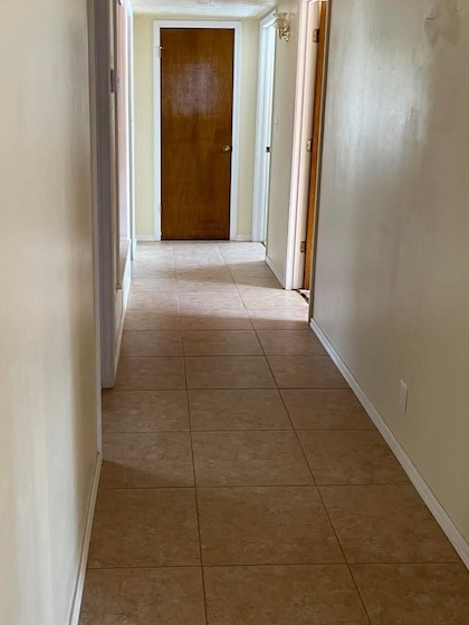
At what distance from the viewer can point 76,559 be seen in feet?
6.74

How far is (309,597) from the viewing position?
2.14 meters

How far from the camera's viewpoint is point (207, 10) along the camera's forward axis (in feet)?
19.4

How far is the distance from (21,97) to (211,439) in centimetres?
209

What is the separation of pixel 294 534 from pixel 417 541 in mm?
407

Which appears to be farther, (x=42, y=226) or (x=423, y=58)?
(x=423, y=58)

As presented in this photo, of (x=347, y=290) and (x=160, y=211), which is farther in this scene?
(x=160, y=211)

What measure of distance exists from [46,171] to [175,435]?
5.95ft

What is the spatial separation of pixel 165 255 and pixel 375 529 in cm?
430

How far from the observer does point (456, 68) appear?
2.30 metres

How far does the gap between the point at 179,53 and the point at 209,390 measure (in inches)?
165

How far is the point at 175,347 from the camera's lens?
403 centimetres

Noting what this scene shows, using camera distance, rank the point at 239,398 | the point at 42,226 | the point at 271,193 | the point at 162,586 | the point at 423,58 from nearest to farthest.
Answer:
the point at 42,226, the point at 162,586, the point at 423,58, the point at 239,398, the point at 271,193

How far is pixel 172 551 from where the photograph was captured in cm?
230

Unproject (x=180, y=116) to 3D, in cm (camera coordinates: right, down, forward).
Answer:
(-53, -193, 668)

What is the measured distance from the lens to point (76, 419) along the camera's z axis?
2.06 meters

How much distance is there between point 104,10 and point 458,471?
2374 mm

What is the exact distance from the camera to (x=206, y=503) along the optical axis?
2561mm

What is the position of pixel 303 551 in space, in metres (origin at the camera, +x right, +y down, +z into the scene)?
(0.22, 0.78, 2.33)

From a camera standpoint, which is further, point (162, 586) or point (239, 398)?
point (239, 398)

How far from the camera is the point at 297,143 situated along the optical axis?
493 cm

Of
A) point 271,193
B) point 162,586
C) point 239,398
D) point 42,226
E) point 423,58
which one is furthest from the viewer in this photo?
point 271,193

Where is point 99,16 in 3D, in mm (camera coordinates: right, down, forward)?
(-600, -1323, 2986)
